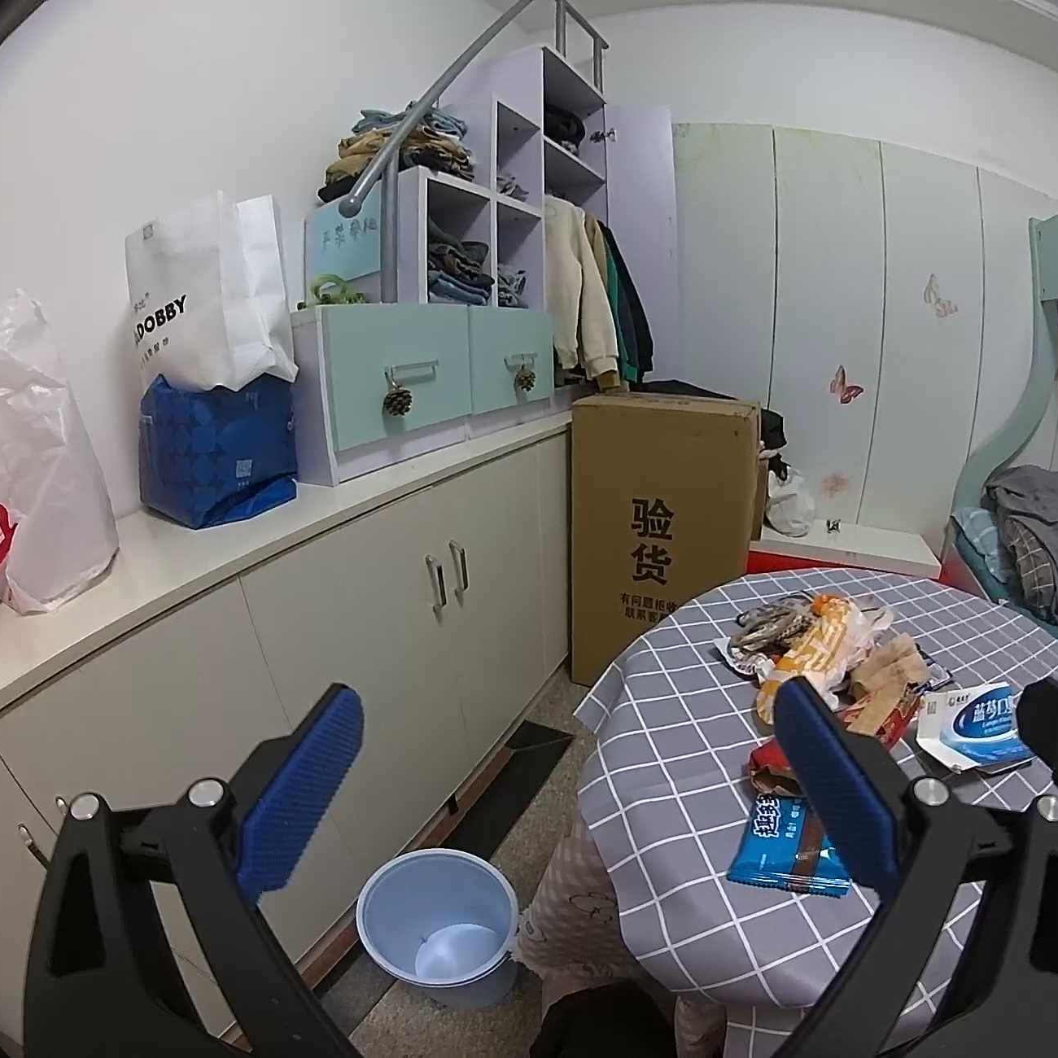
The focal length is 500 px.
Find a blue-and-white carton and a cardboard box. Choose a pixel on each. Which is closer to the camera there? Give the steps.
Blue-and-white carton: at (966, 729), depth ≈ 28.7 cm
Cardboard box: at (663, 472), depth ≈ 115.8 cm
Depths: 28.7 < 115.8
Closer: blue-and-white carton
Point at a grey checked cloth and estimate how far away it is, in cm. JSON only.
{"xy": [663, 788], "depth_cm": 30.0}
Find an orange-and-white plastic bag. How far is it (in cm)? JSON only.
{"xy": [835, 644], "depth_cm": 35.1}
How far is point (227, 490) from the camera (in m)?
0.610
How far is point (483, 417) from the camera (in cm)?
108.3
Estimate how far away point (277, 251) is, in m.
0.578
